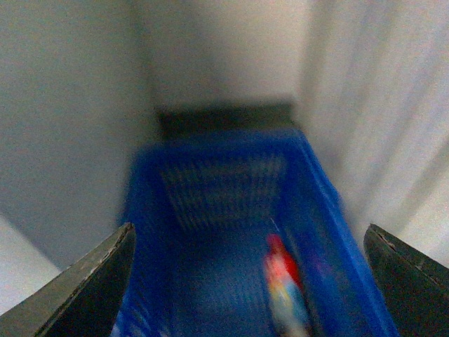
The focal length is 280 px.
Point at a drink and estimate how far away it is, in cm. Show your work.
Position in the image: (283, 281)
Opposite edges: (268, 290), (301, 283)
Span in the image = √((301 − 268)² + (290 − 283)²) = 34 px
Physical span ≈ 6.5 cm
Distance = focal length × physical span ÷ span in the image = 280 × 6.5 ÷ 34 = 53.5 cm
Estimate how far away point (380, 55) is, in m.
0.409
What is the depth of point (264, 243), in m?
0.621
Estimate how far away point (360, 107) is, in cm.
47.6
